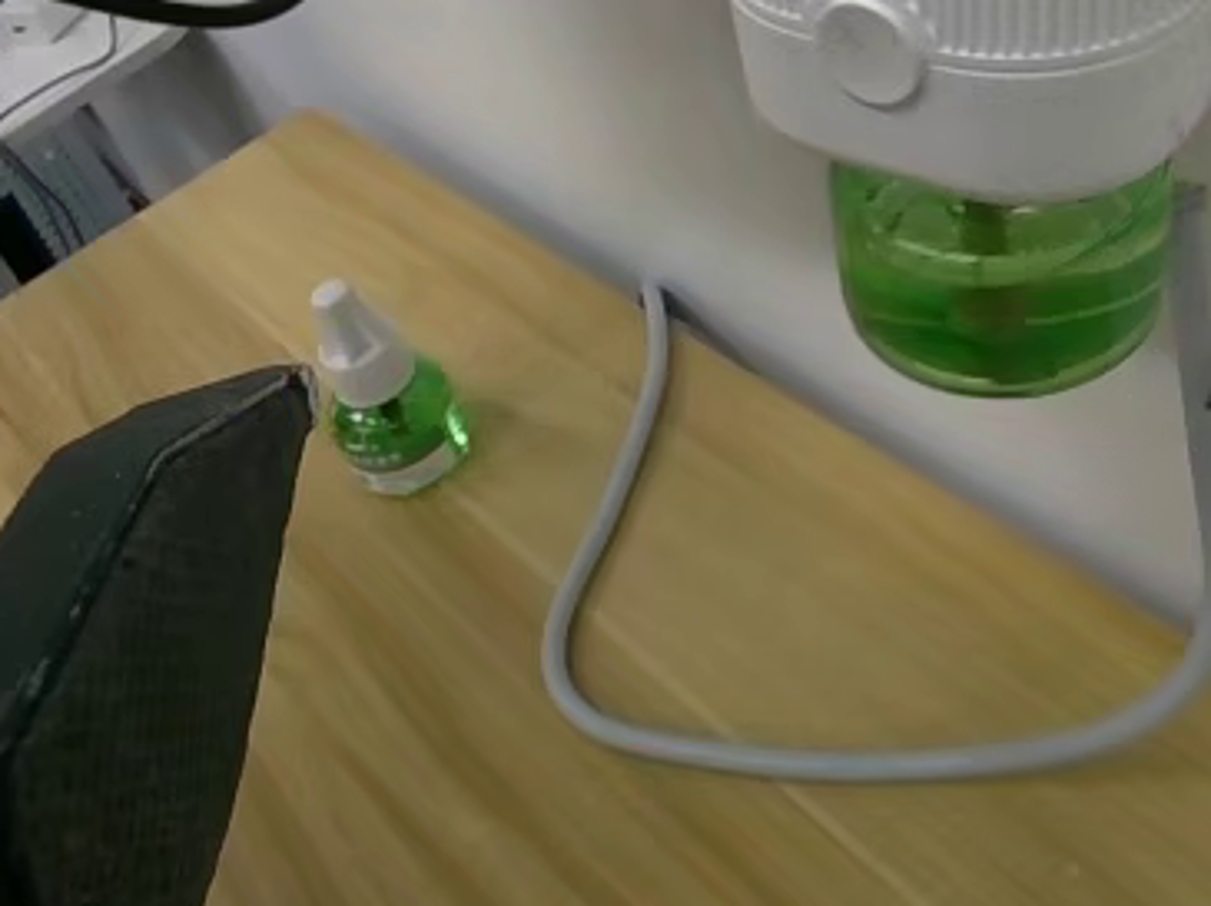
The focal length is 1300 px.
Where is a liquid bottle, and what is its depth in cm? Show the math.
Pixel: (399, 429)
Opposite edges: (327, 283), (428, 485)
Apparent size = √((428 - 327)² + (485 - 283)²) = 226 px
Physical size ≈ 7.7 cm
Distance = focal length × physical size / apparent size = 1300 × 7.7 / 226 = 44.3 cm
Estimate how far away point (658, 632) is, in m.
0.373
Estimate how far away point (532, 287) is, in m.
0.512
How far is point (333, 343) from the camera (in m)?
0.419
